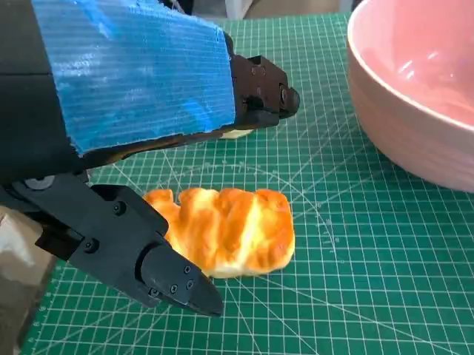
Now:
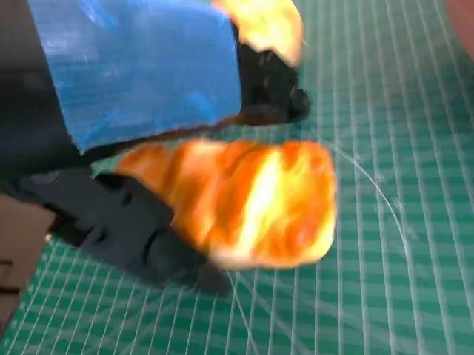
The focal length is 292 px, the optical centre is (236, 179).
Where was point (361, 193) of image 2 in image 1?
[307, 217]
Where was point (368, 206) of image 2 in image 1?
[311, 225]
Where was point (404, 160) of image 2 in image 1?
[332, 194]
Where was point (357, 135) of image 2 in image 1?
[303, 178]
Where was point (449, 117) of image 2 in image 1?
[358, 166]
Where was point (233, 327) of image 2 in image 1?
[228, 310]
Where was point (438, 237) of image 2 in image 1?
[352, 242]
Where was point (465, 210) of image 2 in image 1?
[367, 225]
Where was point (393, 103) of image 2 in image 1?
[325, 155]
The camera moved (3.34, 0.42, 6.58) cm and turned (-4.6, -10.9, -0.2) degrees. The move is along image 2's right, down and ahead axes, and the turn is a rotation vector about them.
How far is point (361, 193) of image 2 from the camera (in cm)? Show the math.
In image 1: (307, 217)
Lens distortion: small
Corrected for the turn = (307, 217) rotated by (4.6, 10.9, 0.2) degrees = (369, 195)
Shift in x = 369 - 361 = 8 px, too small to triangulate
Depth ~ 14.9 cm
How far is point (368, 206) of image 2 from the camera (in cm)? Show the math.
In image 1: (311, 225)
Lens distortion: small
Corrected for the turn = (311, 225) rotated by (4.6, 10.9, 0.2) degrees = (373, 204)
Shift in x = 373 - 368 = 5 px, too small to triangulate
Depth ~ 14.5 cm
